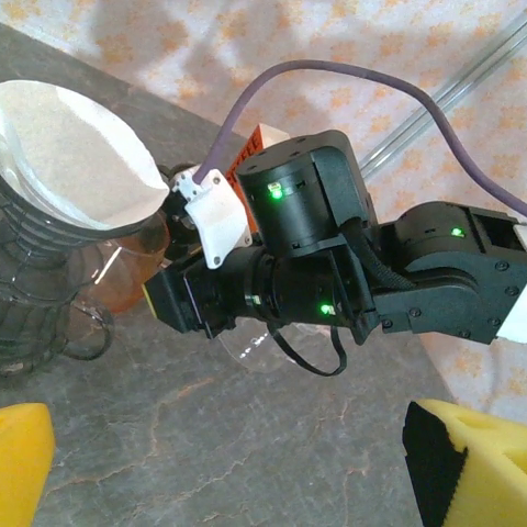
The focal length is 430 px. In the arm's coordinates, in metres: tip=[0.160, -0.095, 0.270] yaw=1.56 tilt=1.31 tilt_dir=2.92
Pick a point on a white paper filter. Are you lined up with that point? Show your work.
White paper filter: pixel (64, 148)
Going straight down, the gripper lands: below the image
Error right in the image ≈ -0.052 m
Error up in the image ≈ 0.171 m
Image right, in the arm's axes = (cos(yaw), sin(yaw)) = (cos(1.56), sin(1.56)) = (0.011, 1.000)
Image up, in the arm's axes = (-sin(yaw), cos(yaw)) = (-1.000, 0.011)
Move = error right · image right + error up · image up = -0.052 · (0.011, 1.000) + 0.171 · (-1.000, 0.011) = (-0.172, -0.050) m
Goal = tip + move = (0.160, -0.095) + (-0.172, -0.050) = (-0.012, -0.145) m
Length of the move = √((-0.172)² + (-0.050)²) = 0.179 m
Lined up (within 0.02 m)? 0.179 ≥ 0.02, so no
